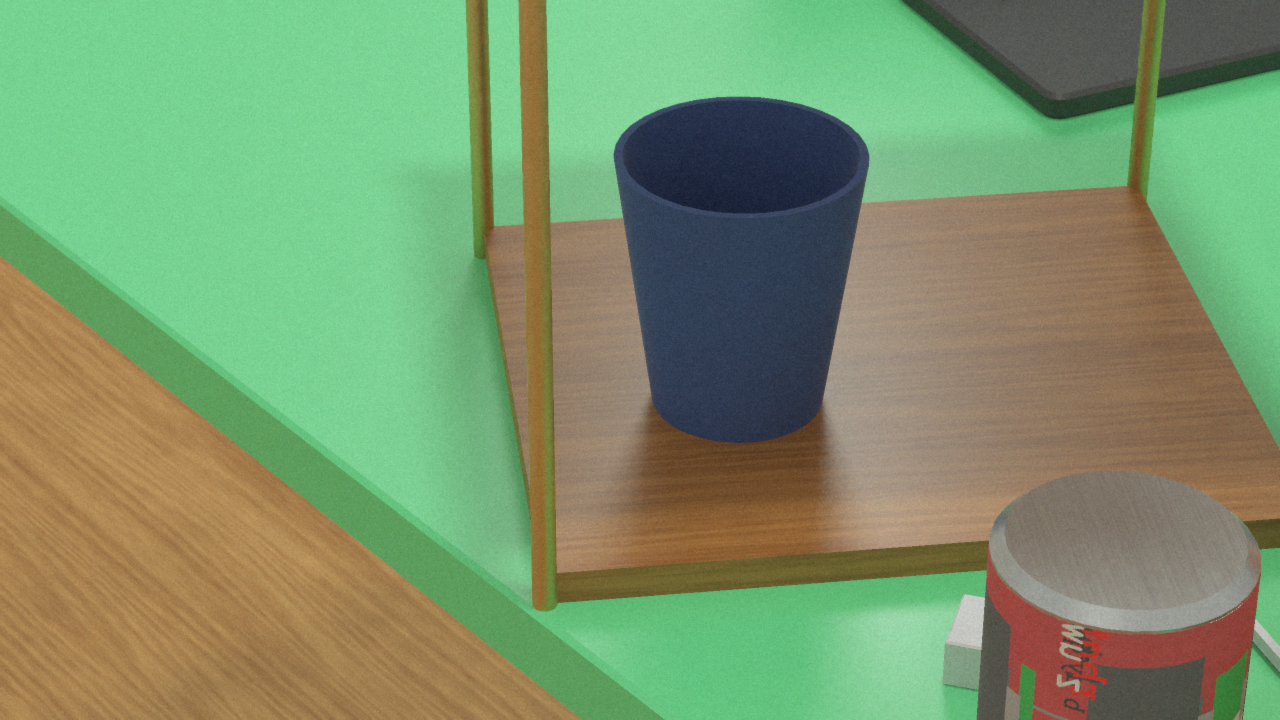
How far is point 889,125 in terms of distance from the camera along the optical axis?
131.3 centimetres

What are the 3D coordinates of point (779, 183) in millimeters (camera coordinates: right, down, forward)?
(48, -61, 1109)

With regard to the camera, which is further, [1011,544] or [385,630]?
[385,630]

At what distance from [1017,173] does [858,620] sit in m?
0.309

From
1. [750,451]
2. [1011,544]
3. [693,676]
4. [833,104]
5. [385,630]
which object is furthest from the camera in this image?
[385,630]

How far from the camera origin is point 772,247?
3.408 ft

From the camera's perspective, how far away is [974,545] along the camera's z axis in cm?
104.3

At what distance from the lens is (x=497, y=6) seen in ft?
4.621

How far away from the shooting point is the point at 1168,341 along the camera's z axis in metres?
1.147

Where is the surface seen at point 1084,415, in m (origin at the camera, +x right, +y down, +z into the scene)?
(0.154, 0.019, 1.105)

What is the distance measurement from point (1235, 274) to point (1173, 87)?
0.146 metres

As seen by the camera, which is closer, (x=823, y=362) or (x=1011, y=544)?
(x=1011, y=544)

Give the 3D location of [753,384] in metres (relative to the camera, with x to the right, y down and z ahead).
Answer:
(0.038, 0.008, 1.075)

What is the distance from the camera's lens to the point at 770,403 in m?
1.082

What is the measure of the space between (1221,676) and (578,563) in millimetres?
245

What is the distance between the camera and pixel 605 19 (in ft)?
4.584

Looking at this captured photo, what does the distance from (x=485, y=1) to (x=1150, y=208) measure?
0.920 ft

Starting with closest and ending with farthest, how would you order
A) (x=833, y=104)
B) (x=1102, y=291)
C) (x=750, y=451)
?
1. (x=750, y=451)
2. (x=1102, y=291)
3. (x=833, y=104)

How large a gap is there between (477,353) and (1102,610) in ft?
1.218

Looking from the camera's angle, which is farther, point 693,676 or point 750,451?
point 750,451

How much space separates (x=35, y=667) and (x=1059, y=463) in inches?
52.05

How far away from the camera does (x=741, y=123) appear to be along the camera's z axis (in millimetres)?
1103

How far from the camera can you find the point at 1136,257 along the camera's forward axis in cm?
119.8
